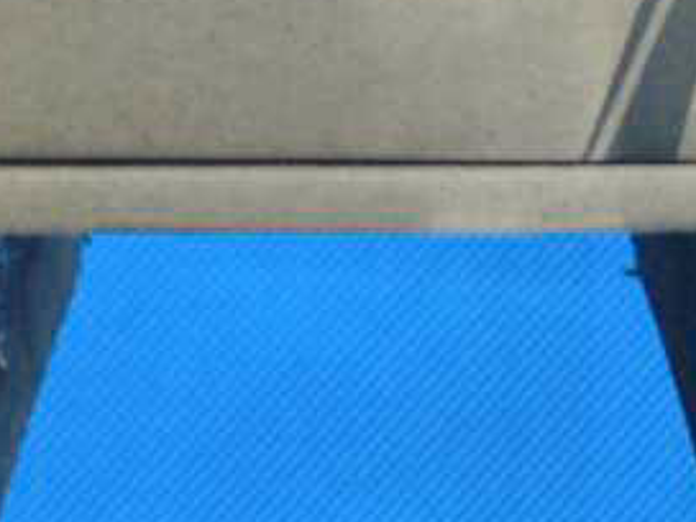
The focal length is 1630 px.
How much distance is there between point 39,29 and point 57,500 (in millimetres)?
107

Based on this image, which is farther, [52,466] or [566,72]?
[52,466]

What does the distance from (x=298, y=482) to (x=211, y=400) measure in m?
0.016

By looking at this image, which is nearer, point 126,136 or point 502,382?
point 126,136

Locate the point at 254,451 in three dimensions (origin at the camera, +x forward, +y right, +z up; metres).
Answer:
(0.215, -0.012, -0.025)

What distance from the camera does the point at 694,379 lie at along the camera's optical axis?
0.443 ft

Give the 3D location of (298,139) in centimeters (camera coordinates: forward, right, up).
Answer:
(12.4, -0.4, 0.9)

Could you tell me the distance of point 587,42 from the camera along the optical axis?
4.78 inches

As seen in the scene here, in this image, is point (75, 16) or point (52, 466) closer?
point (75, 16)

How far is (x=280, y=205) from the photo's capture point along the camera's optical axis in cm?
12.3

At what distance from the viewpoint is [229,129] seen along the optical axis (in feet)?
0.405

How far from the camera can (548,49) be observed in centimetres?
12.2

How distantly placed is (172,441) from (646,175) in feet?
0.352

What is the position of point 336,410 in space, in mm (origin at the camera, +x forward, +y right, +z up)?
(213, -1, -19)

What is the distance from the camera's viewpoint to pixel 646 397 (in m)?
0.210

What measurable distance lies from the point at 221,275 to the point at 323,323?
1.5cm

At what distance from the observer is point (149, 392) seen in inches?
8.42

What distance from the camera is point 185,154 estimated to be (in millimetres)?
124

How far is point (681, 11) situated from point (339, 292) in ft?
0.314

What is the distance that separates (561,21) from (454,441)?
0.328ft

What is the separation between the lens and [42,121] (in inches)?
4.89
